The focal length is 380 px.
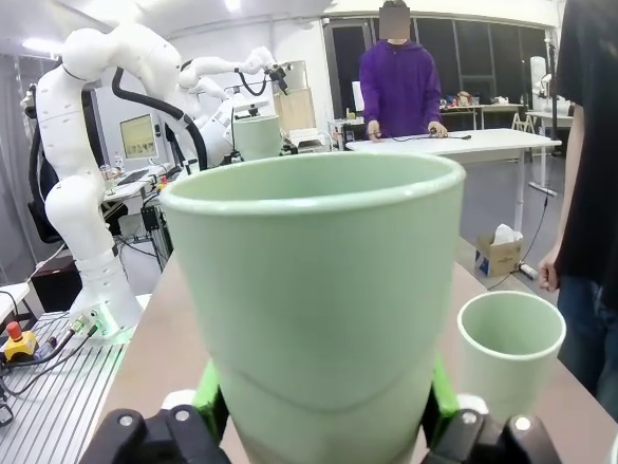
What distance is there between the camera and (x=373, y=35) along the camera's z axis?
545.1 cm

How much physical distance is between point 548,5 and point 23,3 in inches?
299.63

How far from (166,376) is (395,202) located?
52.3 cm

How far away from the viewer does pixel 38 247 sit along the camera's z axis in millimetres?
4104

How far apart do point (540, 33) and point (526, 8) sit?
519mm

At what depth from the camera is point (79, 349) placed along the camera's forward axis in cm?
80.0

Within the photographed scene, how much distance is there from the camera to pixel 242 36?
533.3 centimetres

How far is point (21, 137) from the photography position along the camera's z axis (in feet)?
12.511

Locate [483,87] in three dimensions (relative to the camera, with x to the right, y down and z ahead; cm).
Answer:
(299.5, -250.4, 571.2)

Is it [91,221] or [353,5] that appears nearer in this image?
[91,221]

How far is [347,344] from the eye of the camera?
71 mm

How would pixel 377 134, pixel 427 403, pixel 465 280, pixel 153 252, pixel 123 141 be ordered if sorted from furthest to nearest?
pixel 123 141 → pixel 153 252 → pixel 377 134 → pixel 465 280 → pixel 427 403

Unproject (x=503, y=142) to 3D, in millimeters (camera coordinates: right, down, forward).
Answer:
(1044, -489, 1813)

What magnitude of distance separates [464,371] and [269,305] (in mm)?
247

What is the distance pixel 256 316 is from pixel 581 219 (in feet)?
2.245

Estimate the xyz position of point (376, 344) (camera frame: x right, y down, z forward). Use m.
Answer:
(0.014, 0.022, 0.073)

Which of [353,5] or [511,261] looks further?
[353,5]

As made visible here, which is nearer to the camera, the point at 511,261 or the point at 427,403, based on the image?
the point at 427,403

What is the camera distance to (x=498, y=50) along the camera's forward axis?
542.9 centimetres

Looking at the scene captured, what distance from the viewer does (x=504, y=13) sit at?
5.071 metres

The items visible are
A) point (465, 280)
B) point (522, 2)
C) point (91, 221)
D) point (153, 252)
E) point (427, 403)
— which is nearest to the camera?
point (427, 403)

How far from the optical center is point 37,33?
330.9 cm

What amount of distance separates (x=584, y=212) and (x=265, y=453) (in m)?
0.669
